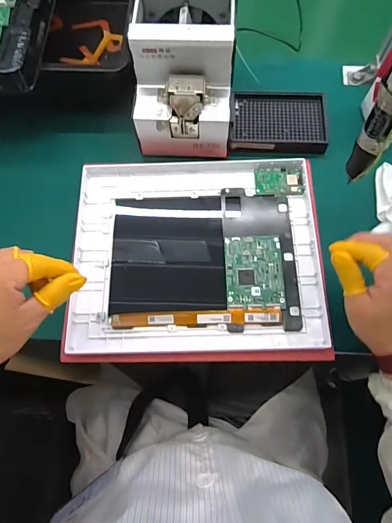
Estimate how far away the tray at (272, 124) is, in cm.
53.1
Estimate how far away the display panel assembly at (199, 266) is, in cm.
47.2
